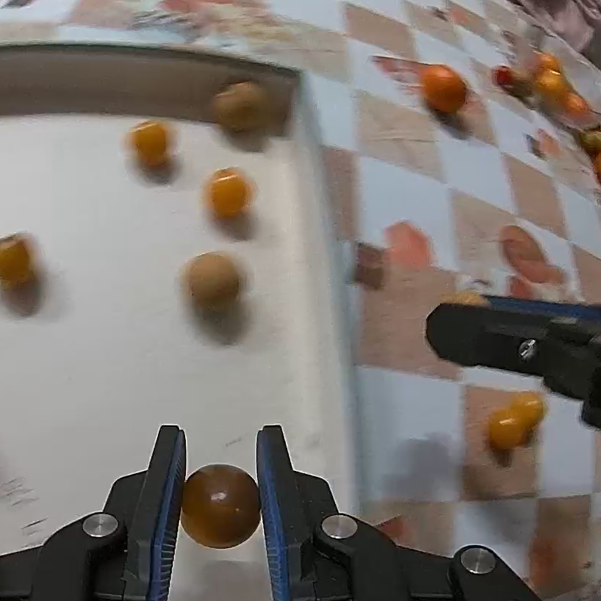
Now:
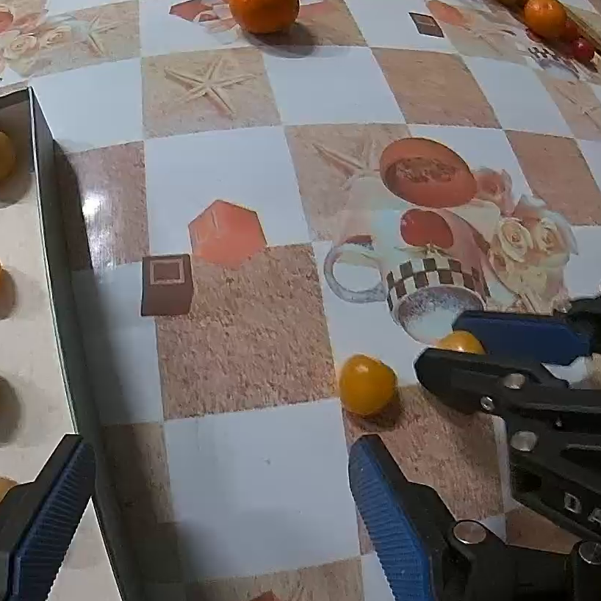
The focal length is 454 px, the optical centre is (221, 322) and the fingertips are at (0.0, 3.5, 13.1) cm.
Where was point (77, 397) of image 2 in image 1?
[339, 329]
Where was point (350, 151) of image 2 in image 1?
[483, 221]
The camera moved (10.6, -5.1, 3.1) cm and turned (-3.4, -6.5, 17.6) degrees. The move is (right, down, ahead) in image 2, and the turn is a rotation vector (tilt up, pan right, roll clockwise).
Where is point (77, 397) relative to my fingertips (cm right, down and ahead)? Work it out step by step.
Same point in image 1: (339, 329)
Lens distortion: small
Without the rotation = (339, 329) rotated by (3.4, 6.5, -17.6) degrees = (388, 257)
Shift in x = 388 - 77 = 311 px
Pixels from centre = 388 - 221 = 167 px
Depth = (focal length * move right - pixels from centre * move ahead) / shift = (454 * 10.6 - 167 * 3.1) / 311 = (4812.4 - 517.7) / 311 = 4294.7 / 311 = 13.8 cm
Right of the camera: about -4.6 cm
Down from the camera: about 2.4 cm
Offset = (right, down, depth) - fingertips = (-4.6, 2.4, 13.8) - (0.0, 3.5, 13.1) = (-4.6, -1.1, 0.7) cm
Is that point where the fingertips would close? maybe
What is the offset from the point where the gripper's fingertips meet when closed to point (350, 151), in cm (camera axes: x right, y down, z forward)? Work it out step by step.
Same point in image 1: (483, 221)
Lens distortion: too large to triangulate
Depth: about 19.6 cm
Right of the camera: about 6.0 cm
Down from the camera: about -8.0 cm
Offset = (right, down, depth) - fingertips = (6.0, -8.0, 19.6) - (0.0, 3.5, 13.1) = (6.0, -11.5, 6.5) cm
Is that point where the fingertips would close? no
